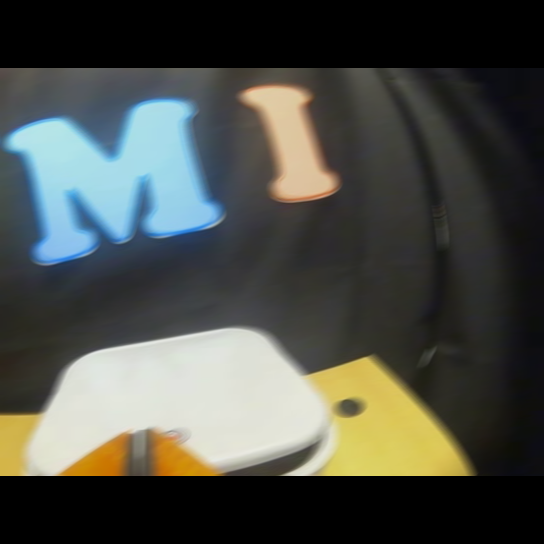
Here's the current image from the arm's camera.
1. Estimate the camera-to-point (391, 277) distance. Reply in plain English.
It's about 703 millimeters away.
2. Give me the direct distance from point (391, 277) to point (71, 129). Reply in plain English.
It's about 723 millimeters.
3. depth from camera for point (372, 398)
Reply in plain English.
Its depth is about 542 millimeters.
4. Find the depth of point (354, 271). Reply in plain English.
Maybe 664 millimeters.
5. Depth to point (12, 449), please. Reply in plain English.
It's about 312 millimeters away.
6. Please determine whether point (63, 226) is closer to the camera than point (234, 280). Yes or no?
yes
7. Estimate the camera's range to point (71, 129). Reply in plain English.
Close to 393 millimeters.
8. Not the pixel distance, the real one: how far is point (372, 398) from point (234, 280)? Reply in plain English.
That's roughly 370 millimeters.
